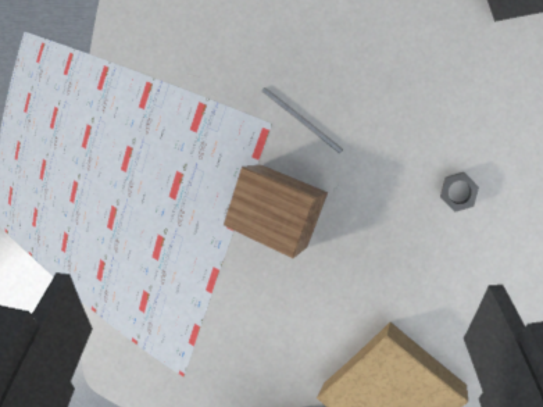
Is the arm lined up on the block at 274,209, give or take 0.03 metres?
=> no
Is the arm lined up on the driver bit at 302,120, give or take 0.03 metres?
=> yes
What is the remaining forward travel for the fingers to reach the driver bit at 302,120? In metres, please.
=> 0.156 metres
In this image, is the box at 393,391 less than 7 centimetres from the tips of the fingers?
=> no
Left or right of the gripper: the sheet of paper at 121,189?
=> left
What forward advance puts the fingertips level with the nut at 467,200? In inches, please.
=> 4.1 inches
